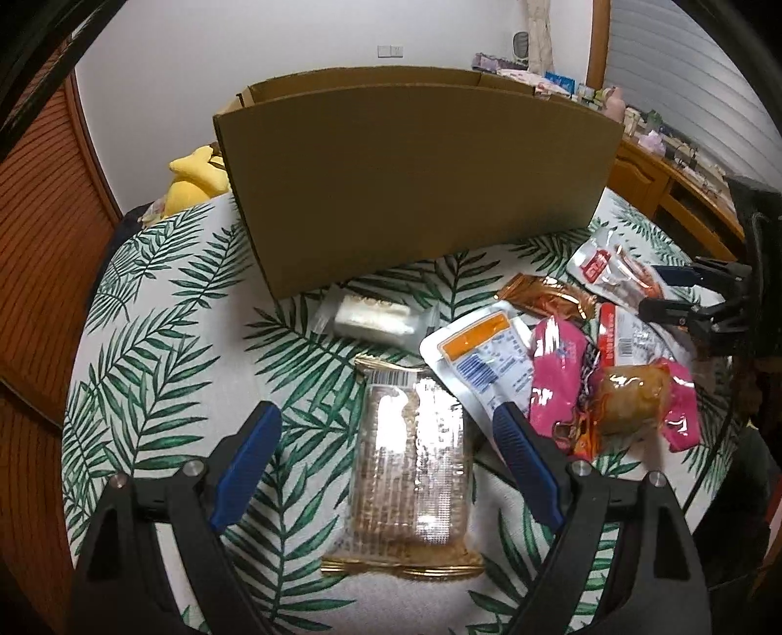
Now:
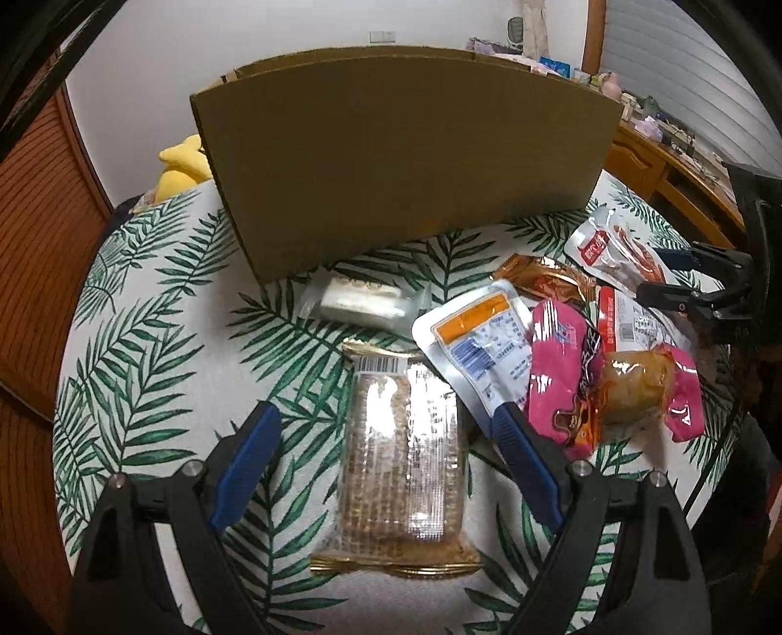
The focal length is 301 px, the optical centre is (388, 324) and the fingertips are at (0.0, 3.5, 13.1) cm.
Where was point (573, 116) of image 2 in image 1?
[575, 138]
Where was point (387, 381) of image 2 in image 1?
[398, 394]
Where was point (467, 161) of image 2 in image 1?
[473, 184]
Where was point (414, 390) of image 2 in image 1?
[422, 402]
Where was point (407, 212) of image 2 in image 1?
[416, 233]
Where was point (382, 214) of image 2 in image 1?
[393, 235]
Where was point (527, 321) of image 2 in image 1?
[527, 339]
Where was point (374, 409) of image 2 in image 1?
[386, 419]
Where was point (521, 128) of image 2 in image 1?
[525, 152]
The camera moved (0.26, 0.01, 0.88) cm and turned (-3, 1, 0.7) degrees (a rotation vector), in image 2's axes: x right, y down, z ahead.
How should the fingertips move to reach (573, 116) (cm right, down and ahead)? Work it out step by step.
Match in image 1: (575, 138)
Lens distortion: too large to triangulate
Depth ~ 14.3 cm
Right of the camera ~ 13.1 cm
Down from the camera ~ -14.8 cm
From the fingertips = (right, down, depth) - fingertips = (13.1, -14.8, 14.3) - (0.0, 3.5, 13.1) = (13.1, -18.3, 1.2) cm
Between the fingers? no
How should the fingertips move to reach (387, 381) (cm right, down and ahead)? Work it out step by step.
Match in image 1: (398, 394)
Lens distortion: small
Corrected for the turn = (398, 394) rotated by (3, -1, -0.7) degrees = (393, 377)
Disparity in x = 393 - 387 = 6 px, too small to triangulate
Depth ~ 11.8 cm
Right of the camera = (x - centre x) * depth / focal length = (387 - 388) * 11.8 / 301 = 0.0 cm
Down from the camera = (y - centre y) * depth / focal length = (381 - 324) * 11.8 / 301 = 2.2 cm
From the fingertips = (right, down, depth) - fingertips = (0.0, 2.2, 11.8) - (0.0, 3.5, 13.1) = (0.0, -1.3, -1.3) cm
Between the fingers? maybe
